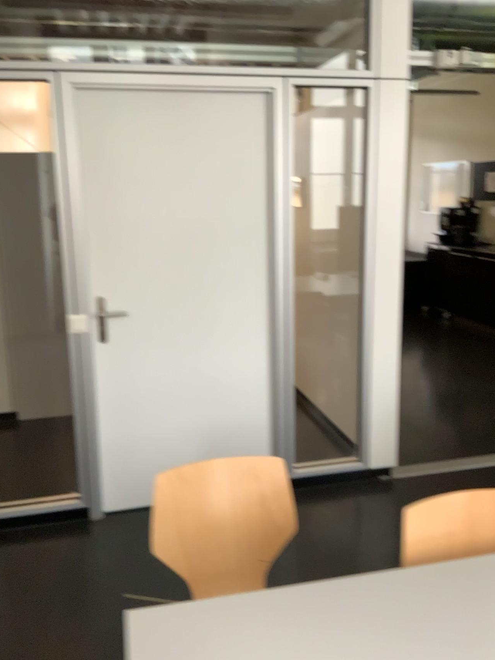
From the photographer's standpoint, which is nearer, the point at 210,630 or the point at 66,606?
the point at 210,630

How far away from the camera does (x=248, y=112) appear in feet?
9.73

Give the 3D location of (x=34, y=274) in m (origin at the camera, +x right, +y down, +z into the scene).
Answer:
(-1.50, -0.39, 4.40)

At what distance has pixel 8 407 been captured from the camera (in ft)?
14.9

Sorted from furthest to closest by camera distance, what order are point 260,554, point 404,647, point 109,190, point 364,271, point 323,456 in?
point 323,456 → point 364,271 → point 109,190 → point 260,554 → point 404,647

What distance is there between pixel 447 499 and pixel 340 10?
2684 mm

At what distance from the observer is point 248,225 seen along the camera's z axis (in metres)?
3.10

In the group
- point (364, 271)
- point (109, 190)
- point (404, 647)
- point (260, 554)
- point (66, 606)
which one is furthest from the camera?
point (364, 271)

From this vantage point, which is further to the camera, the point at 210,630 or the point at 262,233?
the point at 262,233

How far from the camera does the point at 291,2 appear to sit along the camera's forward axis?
3.18m

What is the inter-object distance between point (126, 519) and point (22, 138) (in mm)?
2636

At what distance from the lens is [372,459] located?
144 inches

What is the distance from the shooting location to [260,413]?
3.32 m

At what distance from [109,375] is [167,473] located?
1.26 meters

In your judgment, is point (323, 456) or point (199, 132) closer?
point (199, 132)

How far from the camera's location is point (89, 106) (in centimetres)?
278

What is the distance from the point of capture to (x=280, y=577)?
8.42ft

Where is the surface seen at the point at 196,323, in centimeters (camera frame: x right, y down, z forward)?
(-26, -3, 314)

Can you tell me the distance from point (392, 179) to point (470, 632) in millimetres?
2407

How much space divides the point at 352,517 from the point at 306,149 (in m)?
2.49

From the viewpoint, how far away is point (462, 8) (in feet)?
11.4

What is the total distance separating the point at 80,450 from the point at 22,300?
5.59ft

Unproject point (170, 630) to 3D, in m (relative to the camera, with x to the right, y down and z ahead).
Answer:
(-0.16, 0.62, 1.32)
